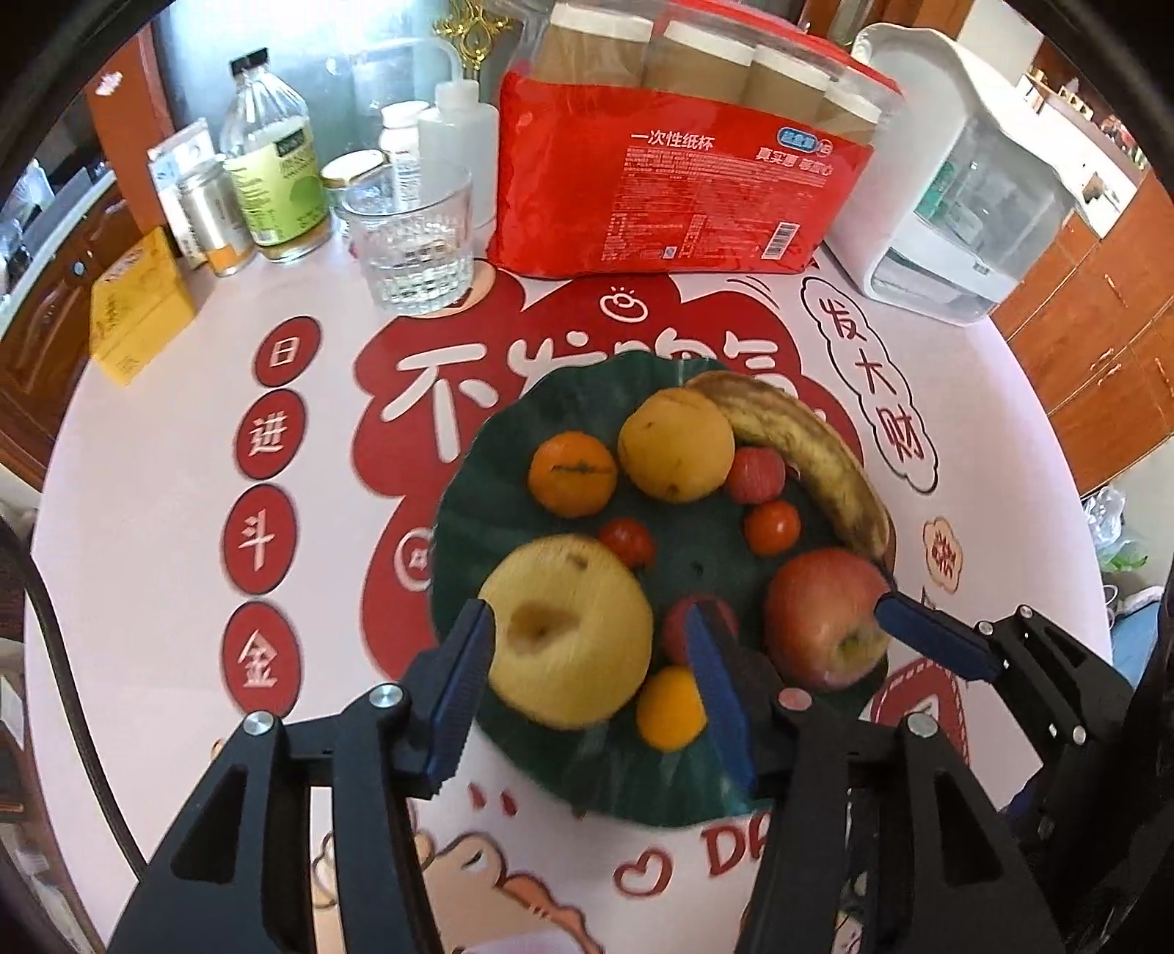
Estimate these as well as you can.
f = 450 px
Query: Which lies at a shorter distance from the camera: the red apple seen at [826, 617] or the dark green plate seen at [507, 426]?
A. the red apple
B. the dark green plate
Result: A
Query: How far back from the lens is the tangerine seen at [573, 474]?
A. 3.6 inches
B. 7.7 inches
Result: B
Query: Which one is more in the foreground, the yellow pear seen at [569, 632] or the banana seen at [808, 456]?
A. the yellow pear
B. the banana
Result: A
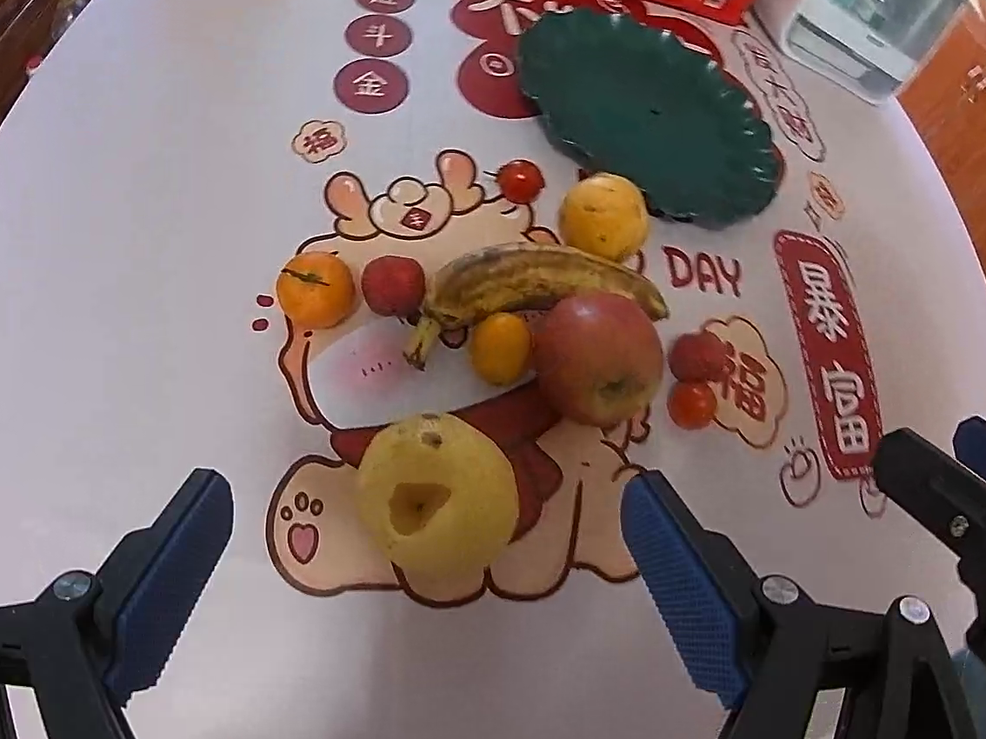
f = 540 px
Query: Which lies at a shorter distance from the camera: the yellow fruit seen at [602, 217] or the green scalloped plate seen at [642, 116]?
A. the yellow fruit
B. the green scalloped plate
Result: A
Query: How far back from the lens is the spotted banana seen at [536, 279]?
A. 10.9 inches
B. 28.3 inches
C. 17.6 inches
D. 45.5 inches
Result: A
Query: Which one is more in the foreground, the dented yellow pear seen at [437, 509] or the red apple seen at [597, 356]?
A. the dented yellow pear
B. the red apple
Result: A
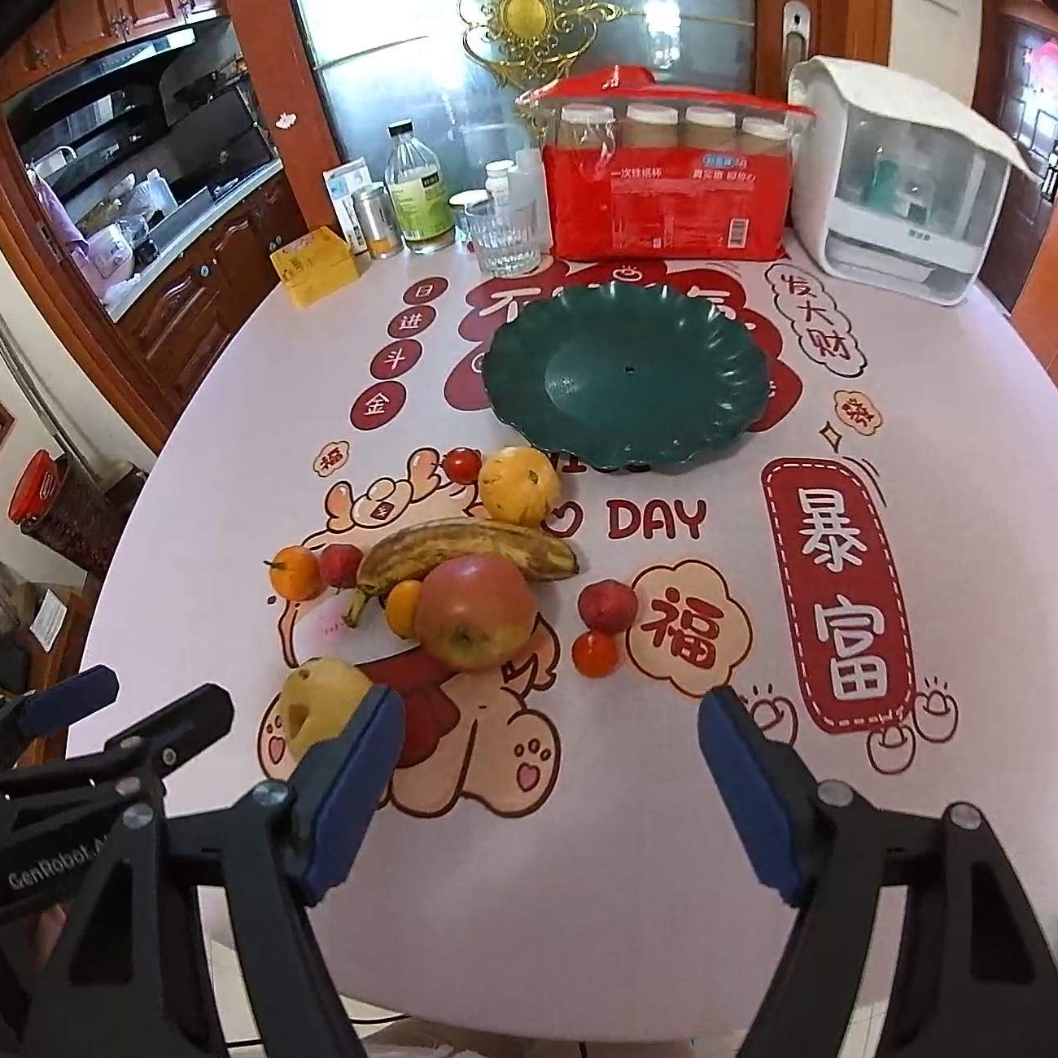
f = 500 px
Query: Which lies at a shorter distance from the camera: the yellow box seen at [313, 265] or the pear seen at [322, 704]?
A. the pear
B. the yellow box
Result: A
Query: How far back from the lens is the apple seen at [476, 611]?
A. 3.5 inches
B. 17.5 inches
C. 10.2 inches
D. 6.0 inches
Result: C
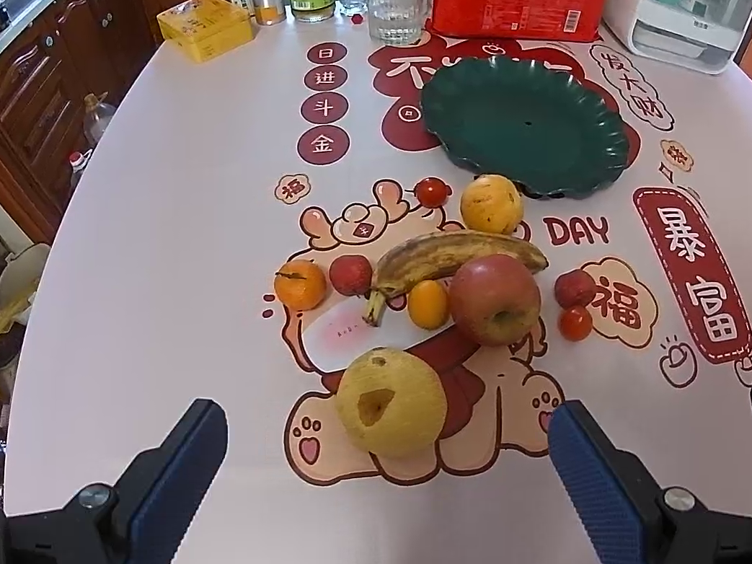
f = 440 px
Query: Which lies at a shorter distance from the camera: the empty green plate seen at [523, 126] or the small kumquat seen at [429, 304]?
A. the empty green plate
B. the small kumquat
Result: B
Query: How far back from the lens is the red apple seen at [495, 299]?
A. 45.4 inches
B. 89.4 inches
C. 11.7 inches
D. 23.0 inches
Result: C
